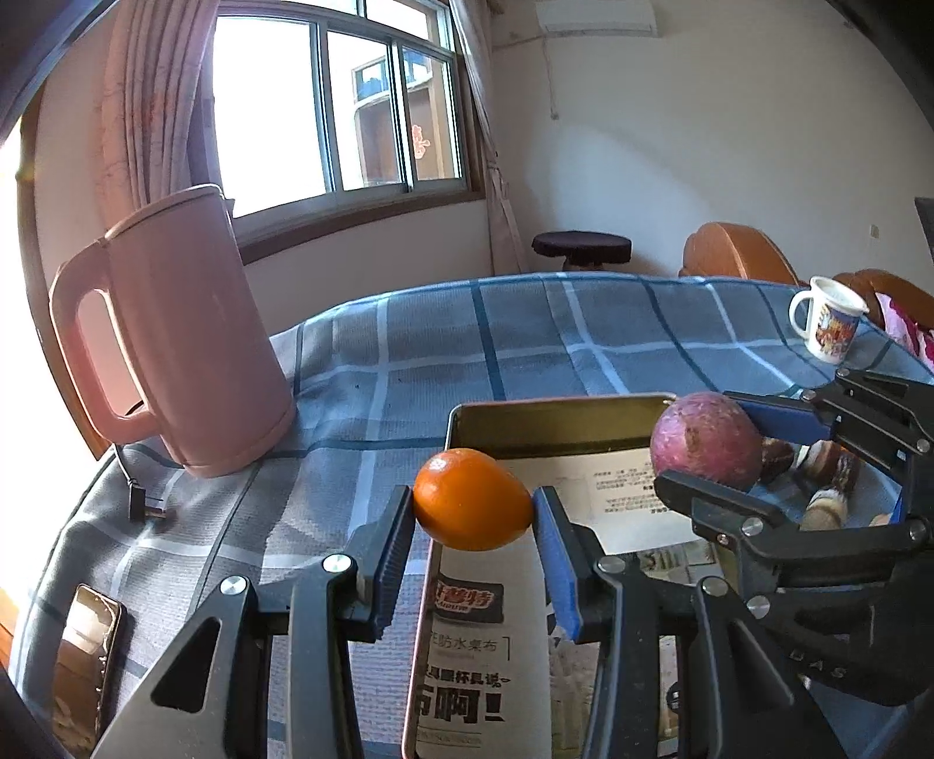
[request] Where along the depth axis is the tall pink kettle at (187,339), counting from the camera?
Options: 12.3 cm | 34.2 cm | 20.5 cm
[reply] 20.5 cm
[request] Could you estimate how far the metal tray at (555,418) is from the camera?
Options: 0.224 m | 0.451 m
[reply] 0.224 m
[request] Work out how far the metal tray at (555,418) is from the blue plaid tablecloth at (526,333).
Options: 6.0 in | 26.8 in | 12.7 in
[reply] 6.0 in
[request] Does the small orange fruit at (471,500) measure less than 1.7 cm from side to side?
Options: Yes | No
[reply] No
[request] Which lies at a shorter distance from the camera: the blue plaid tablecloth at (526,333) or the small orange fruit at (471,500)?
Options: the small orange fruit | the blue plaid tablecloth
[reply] the small orange fruit
